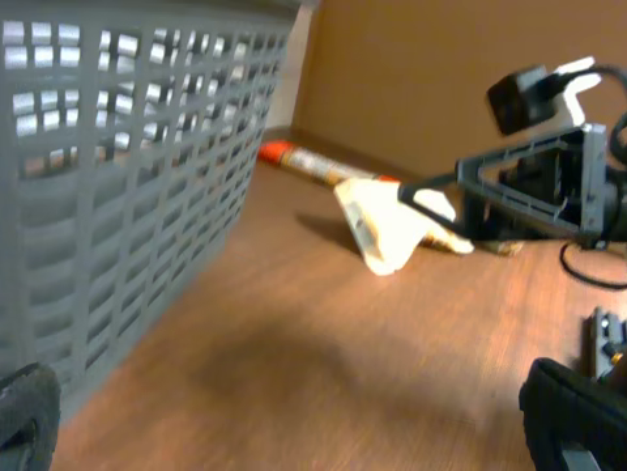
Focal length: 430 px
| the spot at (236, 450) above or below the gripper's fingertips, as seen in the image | below |
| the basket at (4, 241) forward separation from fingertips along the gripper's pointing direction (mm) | 80 |
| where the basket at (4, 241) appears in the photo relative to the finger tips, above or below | above |
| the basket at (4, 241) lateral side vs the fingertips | left |
